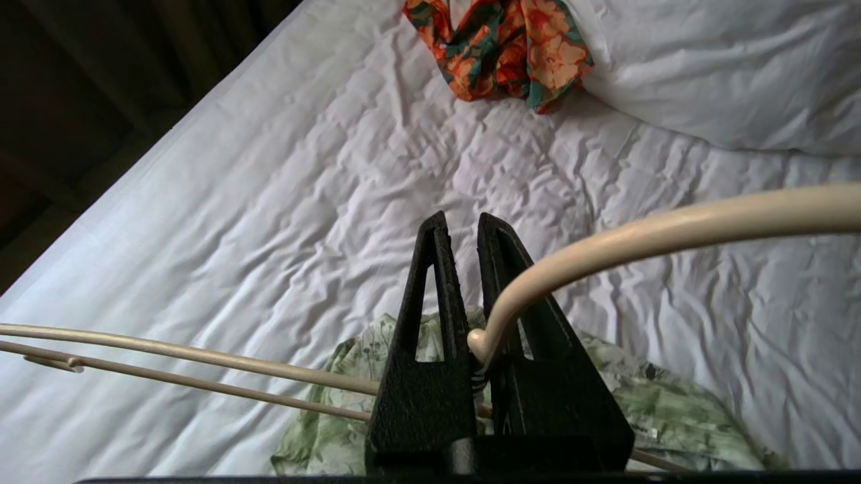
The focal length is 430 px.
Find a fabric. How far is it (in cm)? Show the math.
Pixel: (512, 54)
Edge pixels: (434, 56), (589, 56)
Apparent span = 589 - 434 = 155 px
Actual span ≈ 27.2 cm
Depth = focal length × actual span / apparent span = 430 × 27.2 / 155 = 75.5 cm
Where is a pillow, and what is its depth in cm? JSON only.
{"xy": [734, 71], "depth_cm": 65.1}
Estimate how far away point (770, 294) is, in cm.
63.4
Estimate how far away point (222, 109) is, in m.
0.741
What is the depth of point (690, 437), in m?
0.521
